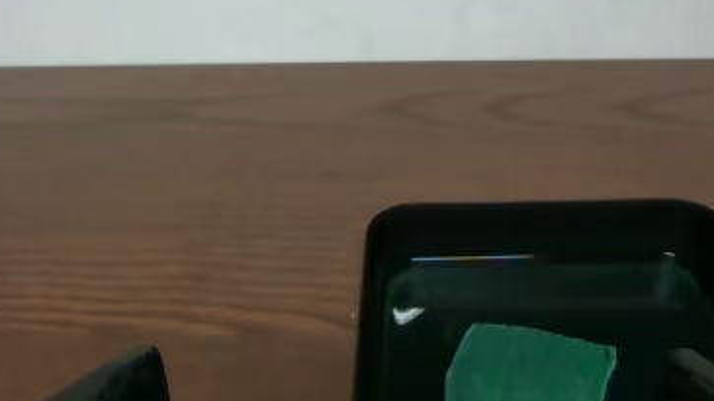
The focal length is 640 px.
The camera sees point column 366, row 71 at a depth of 583 millimeters.
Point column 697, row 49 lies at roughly 559 millimeters from the camera.
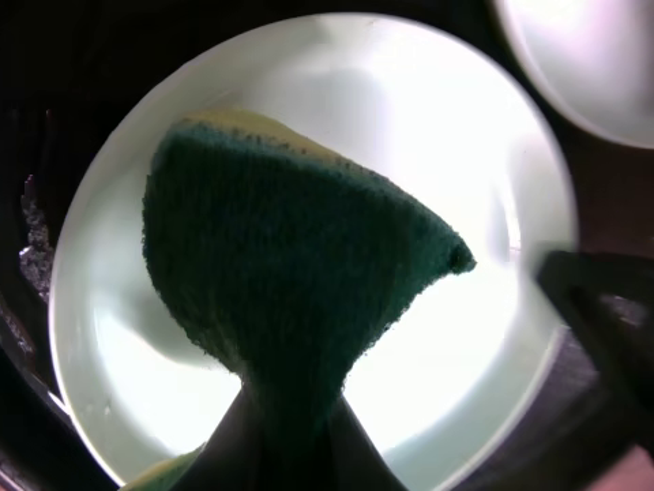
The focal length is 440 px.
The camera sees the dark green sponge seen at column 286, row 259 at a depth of 74 millimeters.
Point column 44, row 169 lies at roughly 125 millimeters from the camera.
